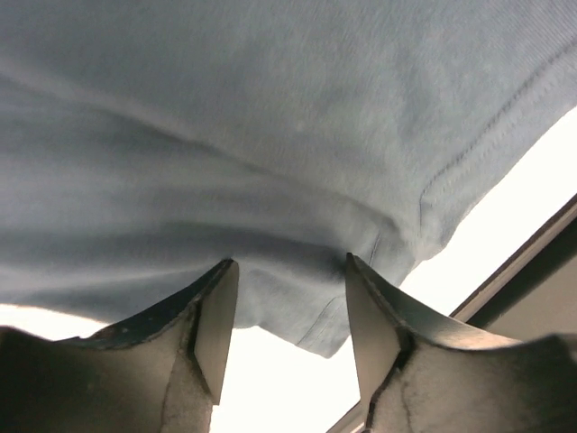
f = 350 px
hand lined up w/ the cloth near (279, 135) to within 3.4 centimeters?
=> No.
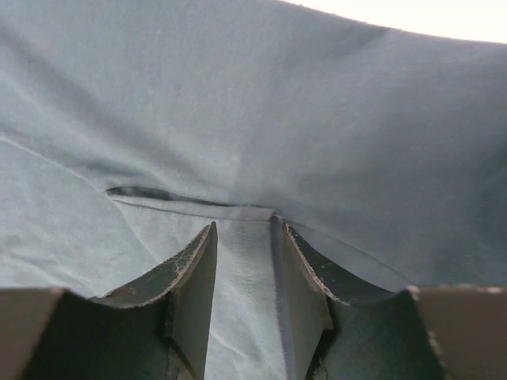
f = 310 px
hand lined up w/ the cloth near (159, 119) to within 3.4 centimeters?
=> No.
